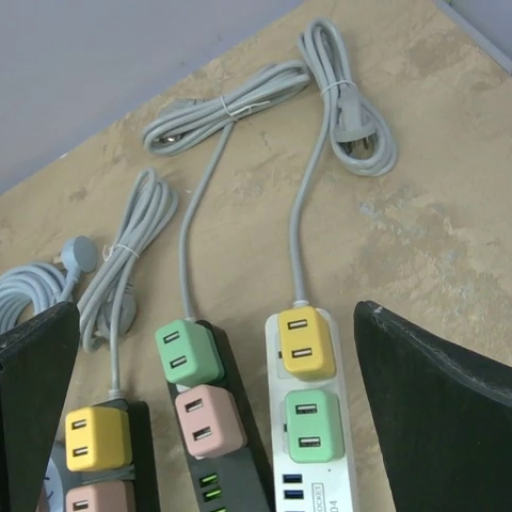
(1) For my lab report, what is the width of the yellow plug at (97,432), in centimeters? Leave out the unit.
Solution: 4.5
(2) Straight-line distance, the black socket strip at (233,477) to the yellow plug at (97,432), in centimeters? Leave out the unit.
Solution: 9.7
